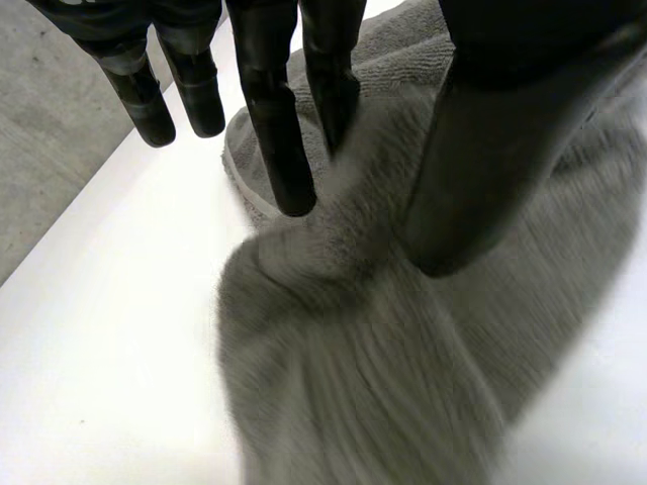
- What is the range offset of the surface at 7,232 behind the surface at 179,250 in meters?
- 0.183 m
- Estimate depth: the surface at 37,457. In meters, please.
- 0.303 m
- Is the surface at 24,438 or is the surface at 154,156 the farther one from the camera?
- the surface at 154,156
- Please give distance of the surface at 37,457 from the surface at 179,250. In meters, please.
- 0.191 m
